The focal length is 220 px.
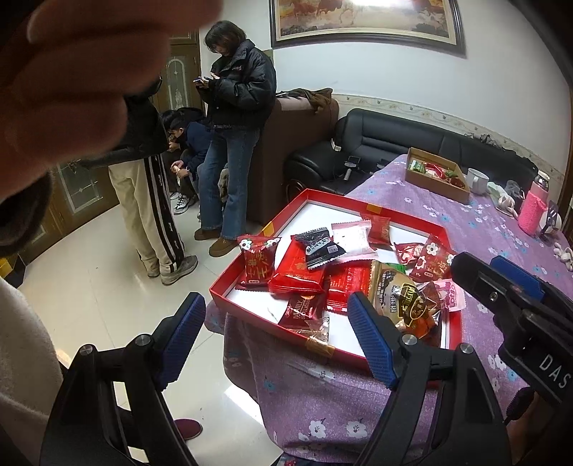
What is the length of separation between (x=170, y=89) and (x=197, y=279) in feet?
8.48

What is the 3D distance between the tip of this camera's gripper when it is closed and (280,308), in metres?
0.10

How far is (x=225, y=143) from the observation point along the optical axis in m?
1.23

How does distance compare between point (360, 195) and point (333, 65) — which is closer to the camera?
point (360, 195)

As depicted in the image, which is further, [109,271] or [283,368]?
[109,271]

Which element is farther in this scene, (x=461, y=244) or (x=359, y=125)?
(x=359, y=125)

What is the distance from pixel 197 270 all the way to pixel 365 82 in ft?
6.54

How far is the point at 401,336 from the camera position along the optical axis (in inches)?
2.74

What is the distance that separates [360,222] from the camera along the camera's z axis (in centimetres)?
27.2

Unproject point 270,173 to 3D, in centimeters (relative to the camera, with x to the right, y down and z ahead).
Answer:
(-3.4, -40.7, 142.4)

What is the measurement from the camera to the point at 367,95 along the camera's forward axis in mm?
1516

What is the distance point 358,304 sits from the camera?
0.320 ft

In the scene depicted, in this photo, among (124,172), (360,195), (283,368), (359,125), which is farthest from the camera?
(359,125)

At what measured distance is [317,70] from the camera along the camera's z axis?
5.381 feet

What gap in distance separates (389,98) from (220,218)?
1682mm

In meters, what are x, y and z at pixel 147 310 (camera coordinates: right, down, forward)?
(-0.737, 0.429, 1.062)

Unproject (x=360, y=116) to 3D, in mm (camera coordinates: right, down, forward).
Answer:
(682, -954, 1497)

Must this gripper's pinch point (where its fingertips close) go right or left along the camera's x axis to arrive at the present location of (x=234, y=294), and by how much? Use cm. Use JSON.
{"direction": "left", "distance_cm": 4.6}

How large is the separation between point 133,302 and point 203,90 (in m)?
1.29

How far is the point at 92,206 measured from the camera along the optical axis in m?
2.00

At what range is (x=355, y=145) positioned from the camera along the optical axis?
1.53 meters

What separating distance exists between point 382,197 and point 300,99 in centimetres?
125.7

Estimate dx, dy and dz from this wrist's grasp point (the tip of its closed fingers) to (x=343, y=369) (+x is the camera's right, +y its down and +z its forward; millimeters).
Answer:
(60, 83, 33)

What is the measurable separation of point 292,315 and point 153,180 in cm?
99.4

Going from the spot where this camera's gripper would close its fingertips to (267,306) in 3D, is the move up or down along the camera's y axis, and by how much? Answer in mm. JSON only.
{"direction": "down", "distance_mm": 38}

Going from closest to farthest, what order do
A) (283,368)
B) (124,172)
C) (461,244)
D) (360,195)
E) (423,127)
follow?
(283,368) → (461,244) → (360,195) → (124,172) → (423,127)

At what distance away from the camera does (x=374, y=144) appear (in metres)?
1.46
